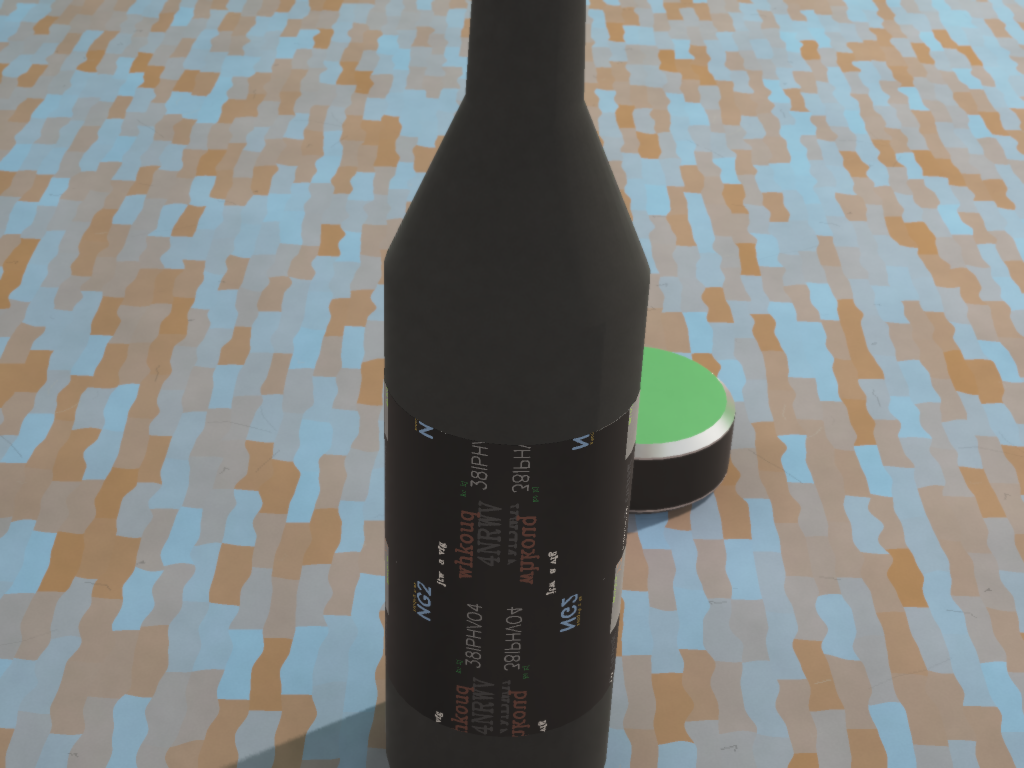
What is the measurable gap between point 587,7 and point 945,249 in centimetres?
40.2

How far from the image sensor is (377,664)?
0.612 m

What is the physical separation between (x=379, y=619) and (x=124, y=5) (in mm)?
686

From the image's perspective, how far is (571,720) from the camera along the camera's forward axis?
0.533m

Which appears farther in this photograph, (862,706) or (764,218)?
(764,218)

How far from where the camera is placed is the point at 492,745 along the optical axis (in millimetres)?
529

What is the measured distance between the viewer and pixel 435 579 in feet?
1.644

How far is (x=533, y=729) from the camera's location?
0.527m

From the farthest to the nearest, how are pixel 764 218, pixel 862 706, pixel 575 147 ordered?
1. pixel 764 218
2. pixel 862 706
3. pixel 575 147

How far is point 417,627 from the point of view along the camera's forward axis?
1.695 feet

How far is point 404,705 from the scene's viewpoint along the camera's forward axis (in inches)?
21.27

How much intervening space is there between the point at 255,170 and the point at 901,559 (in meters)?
0.457

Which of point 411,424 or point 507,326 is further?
point 411,424

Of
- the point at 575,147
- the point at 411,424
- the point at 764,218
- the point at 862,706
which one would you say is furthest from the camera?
the point at 764,218

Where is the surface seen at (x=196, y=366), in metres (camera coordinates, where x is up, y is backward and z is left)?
(0.008, -0.780, 0.146)

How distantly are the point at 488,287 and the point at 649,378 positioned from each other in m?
0.280

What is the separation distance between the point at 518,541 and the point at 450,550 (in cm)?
2.1

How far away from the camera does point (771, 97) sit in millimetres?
1080

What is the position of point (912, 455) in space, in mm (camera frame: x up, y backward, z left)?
(-31, -739, -175)

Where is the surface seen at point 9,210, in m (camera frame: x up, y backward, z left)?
(0.093, -0.906, 0.270)

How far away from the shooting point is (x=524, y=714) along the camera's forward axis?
0.522 meters

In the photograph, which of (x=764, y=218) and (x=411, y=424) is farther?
(x=764, y=218)
